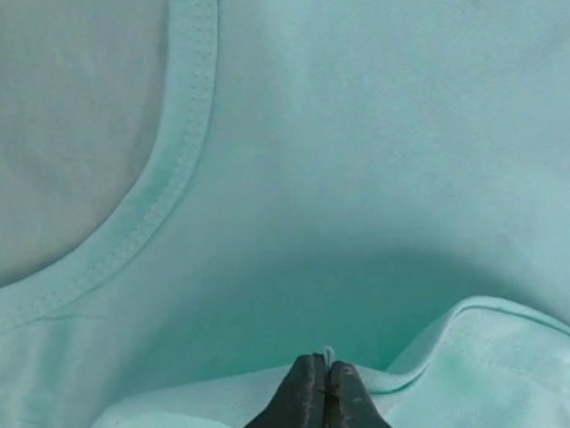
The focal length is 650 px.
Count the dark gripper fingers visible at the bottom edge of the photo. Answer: Two
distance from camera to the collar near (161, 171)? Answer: About 21.4 cm.
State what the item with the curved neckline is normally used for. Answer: Wearing on the upper body
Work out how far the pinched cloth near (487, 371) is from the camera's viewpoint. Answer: About 22.2 cm.
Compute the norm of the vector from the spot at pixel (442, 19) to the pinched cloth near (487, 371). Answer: About 11.9 cm.
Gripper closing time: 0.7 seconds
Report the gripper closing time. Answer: The gripper closing time is 0.7 seconds.
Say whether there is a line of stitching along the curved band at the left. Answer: Yes, stitching runs along the curved band.
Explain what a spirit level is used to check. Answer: A spirit level is used to check whether a surface is perfectly horizontal or vertical.
